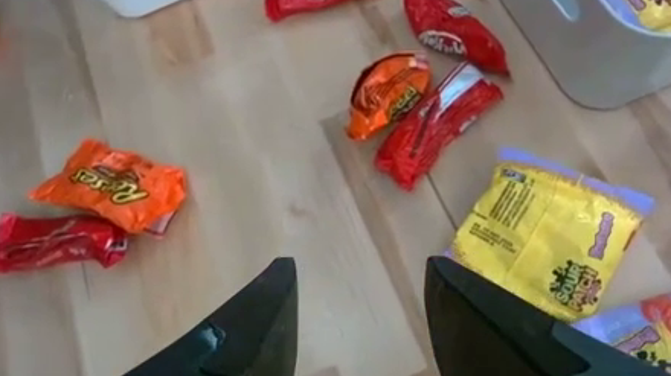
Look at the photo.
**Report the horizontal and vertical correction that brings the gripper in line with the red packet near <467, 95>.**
0.068 metres right / 0.012 metres up

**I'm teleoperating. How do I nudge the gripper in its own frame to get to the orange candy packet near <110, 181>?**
0.137 metres left / 0.036 metres down / 0.178 metres forward

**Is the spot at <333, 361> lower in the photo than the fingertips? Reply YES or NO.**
YES

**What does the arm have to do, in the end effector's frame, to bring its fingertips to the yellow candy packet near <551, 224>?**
0.102 metres right / 0.044 metres down / 0.134 metres forward

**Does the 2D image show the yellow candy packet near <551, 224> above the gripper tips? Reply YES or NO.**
YES

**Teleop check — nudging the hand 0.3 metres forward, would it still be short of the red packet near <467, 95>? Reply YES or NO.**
NO

